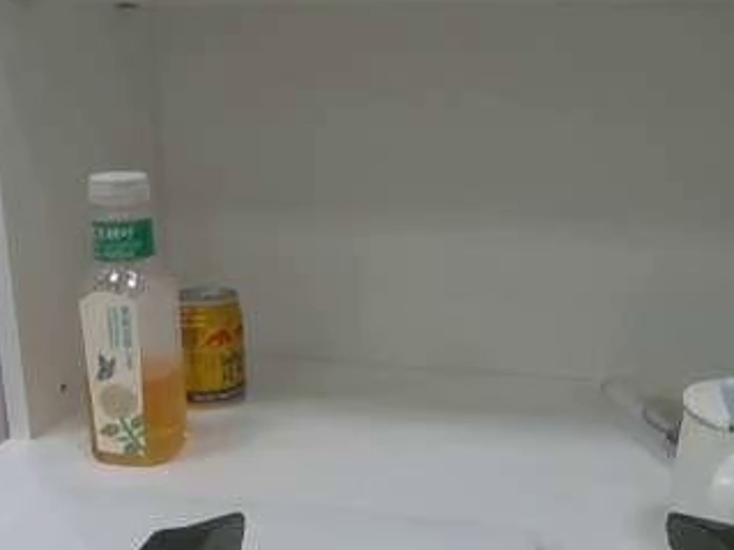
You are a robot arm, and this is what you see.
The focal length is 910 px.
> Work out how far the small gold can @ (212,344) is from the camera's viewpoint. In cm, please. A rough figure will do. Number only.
74
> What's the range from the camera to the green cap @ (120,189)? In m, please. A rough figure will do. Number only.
0.62
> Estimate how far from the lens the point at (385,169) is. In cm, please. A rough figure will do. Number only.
82
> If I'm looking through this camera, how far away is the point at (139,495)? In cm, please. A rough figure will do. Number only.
59
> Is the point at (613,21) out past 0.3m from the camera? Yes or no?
yes
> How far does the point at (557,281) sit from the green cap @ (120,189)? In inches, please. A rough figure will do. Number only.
15
